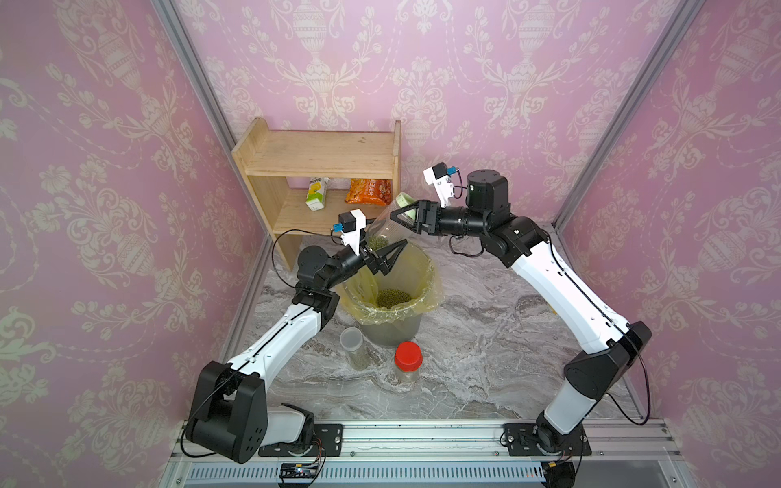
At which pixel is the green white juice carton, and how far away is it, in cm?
(317, 187), 97.1 cm
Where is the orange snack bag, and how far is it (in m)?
(360, 191), 0.972 m
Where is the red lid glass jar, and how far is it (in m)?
(409, 356), 0.761 m
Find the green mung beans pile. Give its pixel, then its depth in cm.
(385, 297), 97.3 cm
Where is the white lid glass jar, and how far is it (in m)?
(351, 338), 0.744 m
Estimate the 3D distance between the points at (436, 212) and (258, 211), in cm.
55.2
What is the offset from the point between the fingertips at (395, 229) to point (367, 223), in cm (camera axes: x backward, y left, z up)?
-0.5, 6.4, 1.6
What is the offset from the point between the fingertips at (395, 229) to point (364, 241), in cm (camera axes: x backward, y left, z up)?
3.1, 6.8, -2.8
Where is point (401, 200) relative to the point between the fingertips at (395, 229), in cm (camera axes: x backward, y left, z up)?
6.6, -1.1, 5.5
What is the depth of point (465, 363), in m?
0.88
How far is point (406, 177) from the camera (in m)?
1.09
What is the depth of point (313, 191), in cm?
96.3
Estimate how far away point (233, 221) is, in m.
1.02
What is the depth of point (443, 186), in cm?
61.6
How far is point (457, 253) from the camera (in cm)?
61.6
